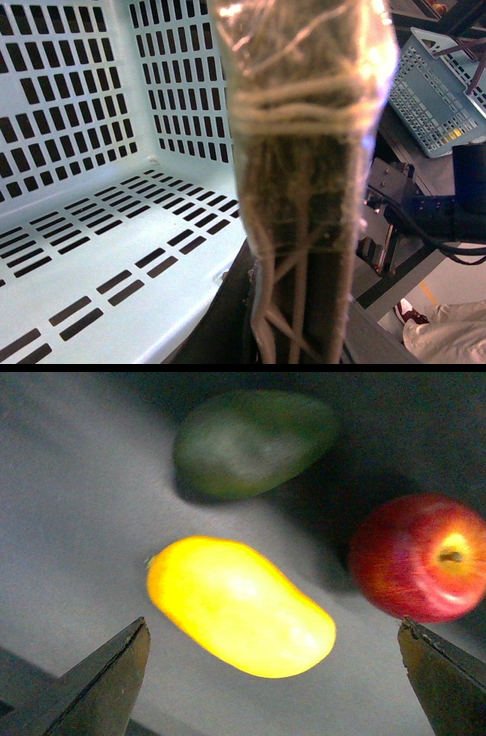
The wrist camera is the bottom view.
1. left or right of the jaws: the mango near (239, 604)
Left.
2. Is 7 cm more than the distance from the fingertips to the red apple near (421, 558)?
Nope.
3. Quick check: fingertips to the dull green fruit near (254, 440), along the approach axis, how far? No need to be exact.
8 cm.
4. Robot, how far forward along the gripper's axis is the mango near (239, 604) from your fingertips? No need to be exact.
5 cm.
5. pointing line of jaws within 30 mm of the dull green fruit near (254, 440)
Nope.
